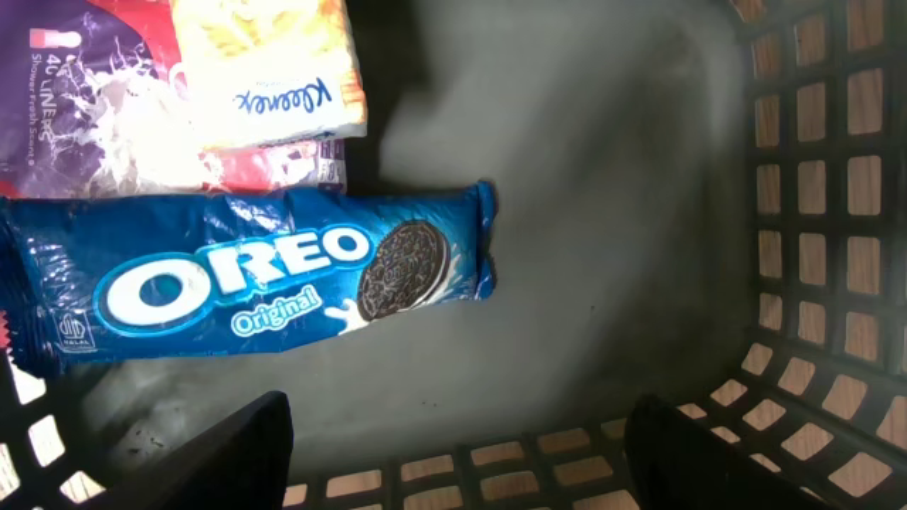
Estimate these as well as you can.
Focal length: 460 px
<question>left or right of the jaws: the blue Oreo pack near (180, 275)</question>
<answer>left</answer>
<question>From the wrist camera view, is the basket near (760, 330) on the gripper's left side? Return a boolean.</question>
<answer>false</answer>
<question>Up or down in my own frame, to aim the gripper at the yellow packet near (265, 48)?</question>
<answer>up</answer>
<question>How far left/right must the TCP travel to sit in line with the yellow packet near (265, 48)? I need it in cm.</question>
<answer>left 5.7 centimeters</answer>
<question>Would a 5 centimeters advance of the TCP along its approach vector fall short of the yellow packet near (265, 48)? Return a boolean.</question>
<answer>true</answer>
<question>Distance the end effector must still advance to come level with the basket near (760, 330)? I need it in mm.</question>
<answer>around 143 millimeters</answer>
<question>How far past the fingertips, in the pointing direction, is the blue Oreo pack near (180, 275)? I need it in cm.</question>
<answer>around 6.3 centimeters</answer>
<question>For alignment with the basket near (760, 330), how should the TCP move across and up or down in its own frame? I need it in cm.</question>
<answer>right 17.2 centimeters; down 8.0 centimeters</answer>
